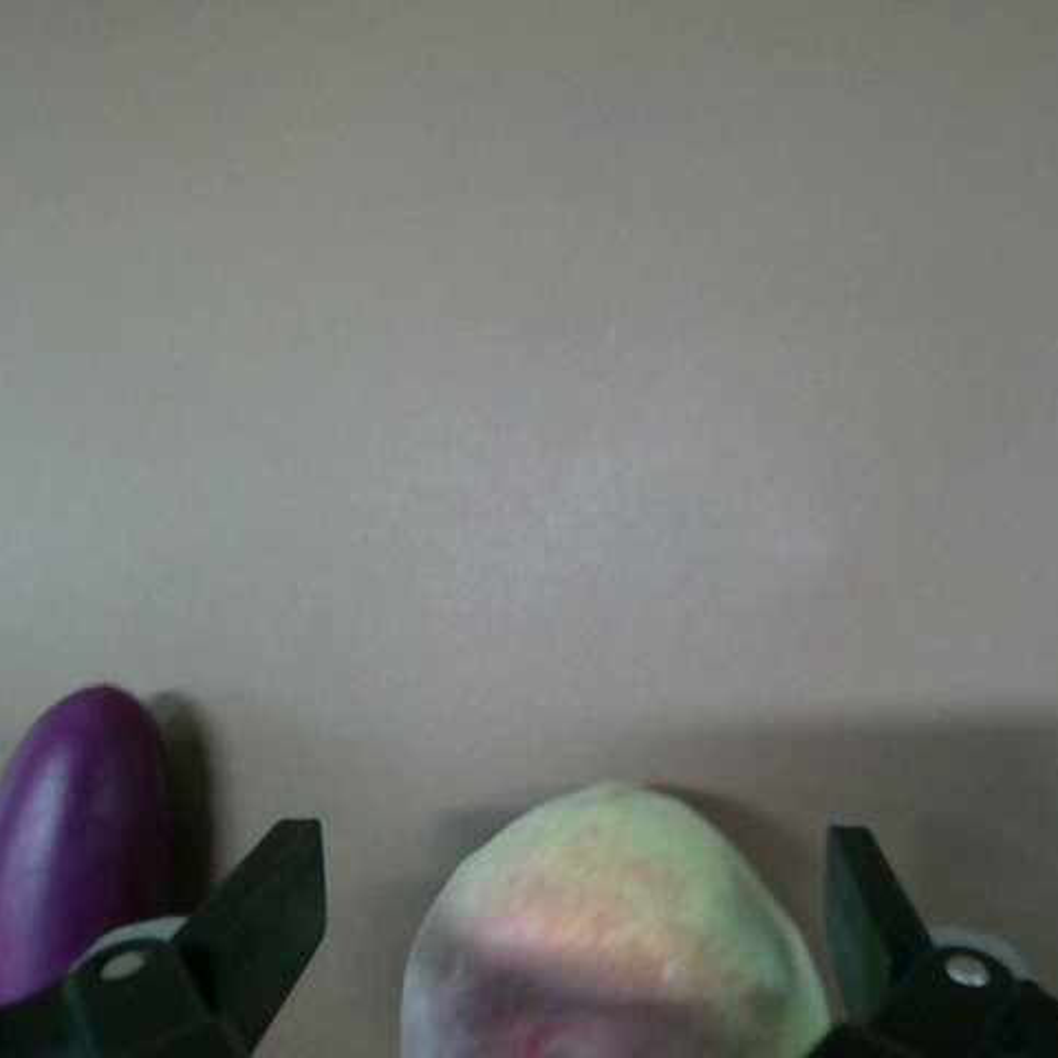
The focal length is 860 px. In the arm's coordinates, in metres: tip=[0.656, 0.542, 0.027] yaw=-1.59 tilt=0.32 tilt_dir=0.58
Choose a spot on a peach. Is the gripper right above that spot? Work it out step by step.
Peach: pixel (624, 924)
Spot straight below the gripper: (582, 842)
Gap right in the picture ≈ 0.014 m
Gap up in the picture ≈ -0.007 m
Picture right, in the arm's axes = (cos(yaw), sin(yaw)) = (cos(-1.59), sin(-1.59)) = (-0.019, -1.000)
Picture up, in the arm's axes = (-sin(yaw), cos(yaw)) = (1.000, -0.019)
Move = gap right × picture right + gap up × picture up = 0.014 × (-0.019, -1.000) + (-0.007) × (1.000, -0.019) = (-0.007, -0.014) m
New position = tip + move = (0.656, 0.542) + (-0.007, -0.014) = (0.649, 0.528) m
Length of the move = √((-0.007)² + (-0.014)²) = 0.016 m
Lined up (within 0.02 m)? 0.016 < 0.02, so yes
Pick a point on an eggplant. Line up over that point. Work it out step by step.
Eggplant: pixel (65, 851)
Spot straight below the gripper: (582, 842)
Gap right in the picture ≈ -0.108 m
Gap up in the picture ≈ -0.003 m
Picture right, in the arm's axes = (cos(yaw), sin(yaw)) = (cos(-1.59), sin(-1.59)) = (-0.019, -1.000)
Picture up, in the arm's axes = (-sin(yaw), cos(yaw)) = (1.000, -0.019)
Move = gap right × picture right + gap up × picture up = -0.108 × (-0.019, -1.000) + (-0.003) × (1.000, -0.019) = (-0.001, 0.108) m
New position = tip + move = (0.656, 0.542) + (-0.001, 0.108) = (0.655, 0.650) m
Length of the move = √((-0.001)² + 0.108²) = 0.108 m
Lined up before the move (within 0.02 m)? 0.108 ≥ 0.02, so no
